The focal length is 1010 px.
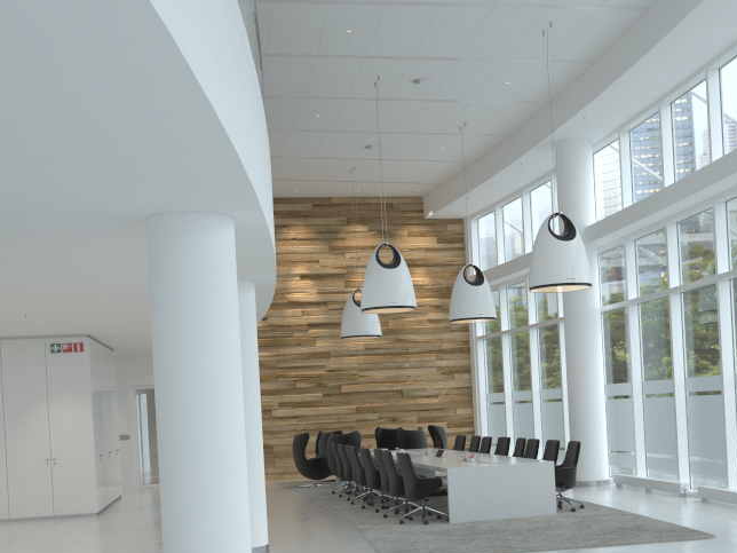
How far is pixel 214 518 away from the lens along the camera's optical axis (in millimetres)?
7409

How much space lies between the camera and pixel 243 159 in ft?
21.0

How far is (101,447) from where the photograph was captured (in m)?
18.3

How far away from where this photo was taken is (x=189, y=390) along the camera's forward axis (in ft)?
24.6

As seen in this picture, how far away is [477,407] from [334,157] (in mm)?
7316

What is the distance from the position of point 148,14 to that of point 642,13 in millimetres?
11252

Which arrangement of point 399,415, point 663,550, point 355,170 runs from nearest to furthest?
1. point 663,550
2. point 355,170
3. point 399,415

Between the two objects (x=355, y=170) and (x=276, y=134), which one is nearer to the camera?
(x=276, y=134)

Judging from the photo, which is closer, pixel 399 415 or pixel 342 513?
pixel 342 513

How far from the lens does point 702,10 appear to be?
12.5m

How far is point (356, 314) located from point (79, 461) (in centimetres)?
661

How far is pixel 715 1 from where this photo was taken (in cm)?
1222

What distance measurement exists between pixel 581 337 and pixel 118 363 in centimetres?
1126

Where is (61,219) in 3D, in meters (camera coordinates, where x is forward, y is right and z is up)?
(7.81, -2.27, 0.41)

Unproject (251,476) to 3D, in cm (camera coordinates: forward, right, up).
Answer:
(1123, -131, -222)

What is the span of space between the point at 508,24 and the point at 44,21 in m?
11.0

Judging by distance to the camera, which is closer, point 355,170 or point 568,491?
point 568,491

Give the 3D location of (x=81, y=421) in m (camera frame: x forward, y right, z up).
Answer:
(17.42, -4.86, -2.48)

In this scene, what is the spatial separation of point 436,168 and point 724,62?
9026mm

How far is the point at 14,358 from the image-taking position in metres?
17.4

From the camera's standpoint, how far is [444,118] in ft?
61.2

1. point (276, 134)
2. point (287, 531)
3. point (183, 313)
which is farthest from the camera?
point (276, 134)

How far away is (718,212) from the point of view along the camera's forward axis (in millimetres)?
14129
